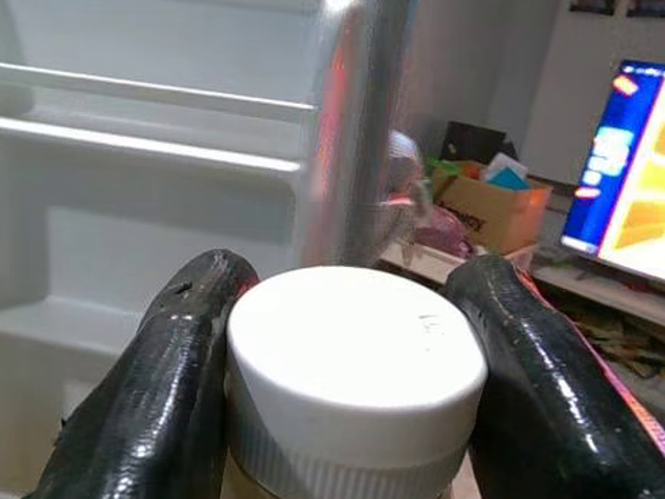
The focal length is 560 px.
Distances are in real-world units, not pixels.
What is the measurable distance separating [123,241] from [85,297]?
0.085 m

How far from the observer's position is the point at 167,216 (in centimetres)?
53.1

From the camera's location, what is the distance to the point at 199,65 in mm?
473

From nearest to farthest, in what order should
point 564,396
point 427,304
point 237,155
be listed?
point 564,396 → point 427,304 → point 237,155

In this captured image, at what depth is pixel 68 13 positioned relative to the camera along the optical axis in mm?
485

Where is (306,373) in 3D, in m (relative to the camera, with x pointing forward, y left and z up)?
(0.066, 0.003, -0.015)

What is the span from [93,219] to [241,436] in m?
0.530

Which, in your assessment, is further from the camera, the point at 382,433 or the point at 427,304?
the point at 427,304

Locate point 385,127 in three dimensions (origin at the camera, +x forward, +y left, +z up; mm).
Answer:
(499, -46, 107)

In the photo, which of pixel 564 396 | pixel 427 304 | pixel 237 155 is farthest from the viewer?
pixel 237 155

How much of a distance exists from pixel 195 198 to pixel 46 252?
0.610ft

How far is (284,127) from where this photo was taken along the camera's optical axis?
17.26 inches

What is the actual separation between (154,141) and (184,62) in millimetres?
75

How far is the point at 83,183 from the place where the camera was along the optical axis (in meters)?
0.534

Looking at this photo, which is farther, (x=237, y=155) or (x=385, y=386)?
(x=237, y=155)

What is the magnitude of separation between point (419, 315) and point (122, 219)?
1.677 feet

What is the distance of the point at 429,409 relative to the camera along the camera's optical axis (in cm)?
6.5

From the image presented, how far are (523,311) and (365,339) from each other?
2.1 centimetres

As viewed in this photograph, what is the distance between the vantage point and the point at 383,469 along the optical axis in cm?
6.6

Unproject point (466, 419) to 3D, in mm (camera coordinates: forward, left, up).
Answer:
(71, -17, -22)

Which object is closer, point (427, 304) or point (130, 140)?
point (427, 304)

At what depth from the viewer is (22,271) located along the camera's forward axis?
1.850ft

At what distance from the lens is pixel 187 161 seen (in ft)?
1.504
